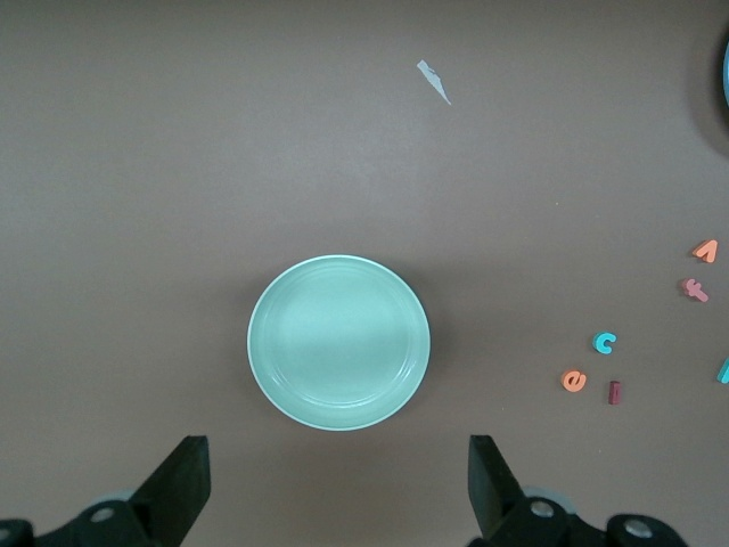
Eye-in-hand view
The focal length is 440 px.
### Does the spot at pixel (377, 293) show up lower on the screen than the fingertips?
no

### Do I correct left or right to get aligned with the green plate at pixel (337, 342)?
left

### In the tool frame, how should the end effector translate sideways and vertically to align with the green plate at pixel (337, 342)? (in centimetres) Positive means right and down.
(-2.5, 4.0)

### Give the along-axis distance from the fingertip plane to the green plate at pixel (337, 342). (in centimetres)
33.6

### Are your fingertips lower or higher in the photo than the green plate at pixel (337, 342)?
lower

